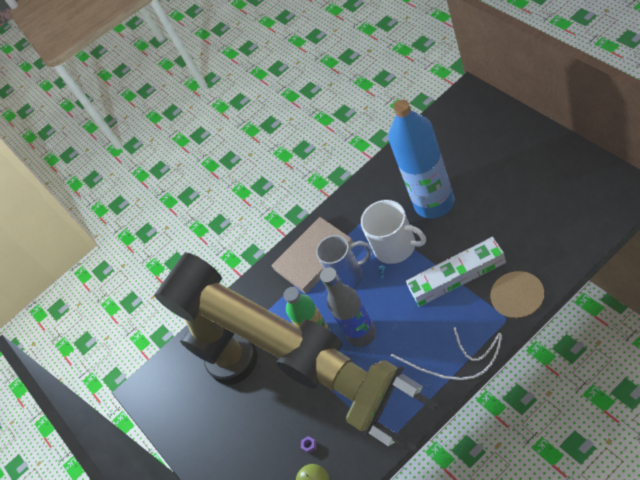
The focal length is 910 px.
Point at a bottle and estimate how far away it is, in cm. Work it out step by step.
Position in the image: (348, 310)
Edges: (333, 314), (359, 299)
Size in the image = √((359 - 333)² + (314 - 299)²) = 30 px
True size ≈ 5.6 cm
Depth = focal length · true size / size in the image = 910 · 5.6 / 30 = 169.9 cm
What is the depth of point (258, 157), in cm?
304.9
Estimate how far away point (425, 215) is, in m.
1.912
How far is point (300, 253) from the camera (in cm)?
193.8
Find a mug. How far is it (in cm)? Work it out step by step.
Position in the image: (345, 265)
Edges: (316, 249), (360, 265)
Size in the image = √((360 - 316)² + (265 - 249)²) = 47 px
True size ≈ 9.7 cm
Depth = focal length · true size / size in the image = 910 · 9.7 / 47 = 187.8 cm
